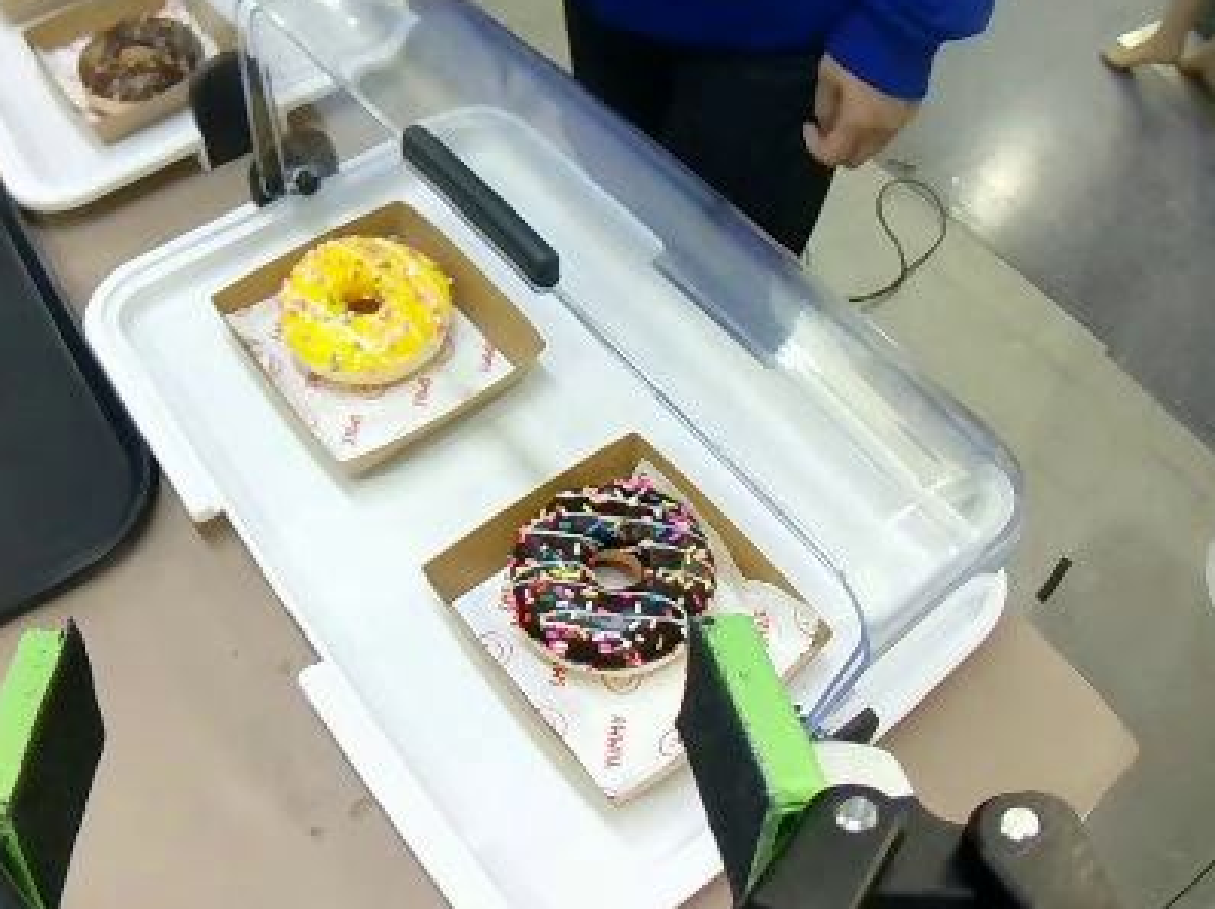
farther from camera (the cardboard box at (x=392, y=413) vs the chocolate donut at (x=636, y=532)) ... the cardboard box
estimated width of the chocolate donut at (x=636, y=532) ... 9.1 centimetres
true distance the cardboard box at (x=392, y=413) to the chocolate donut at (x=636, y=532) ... 15.4 centimetres
